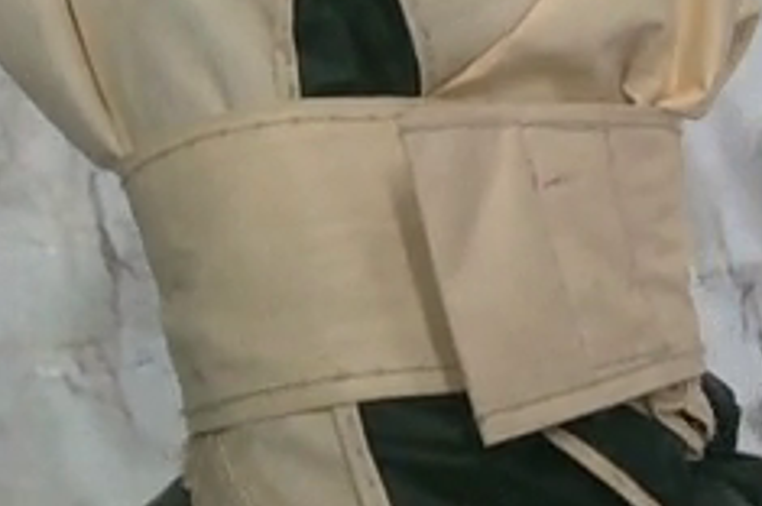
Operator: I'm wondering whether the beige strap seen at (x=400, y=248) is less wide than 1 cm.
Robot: no
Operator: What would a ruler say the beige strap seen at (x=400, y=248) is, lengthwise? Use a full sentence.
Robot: The longest measurement of the beige strap seen at (x=400, y=248) is around 5.3 cm.
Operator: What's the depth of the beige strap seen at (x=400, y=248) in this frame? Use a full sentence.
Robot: The picture puts the beige strap seen at (x=400, y=248) at a depth of 11.6 cm.
